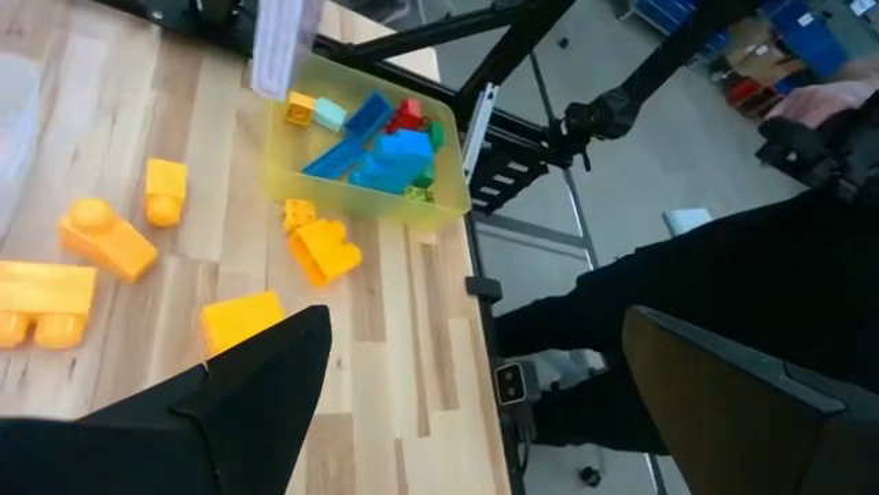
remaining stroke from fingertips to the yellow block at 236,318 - 24.9 cm
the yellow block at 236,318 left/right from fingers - 19.2 cm left
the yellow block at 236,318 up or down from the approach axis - down
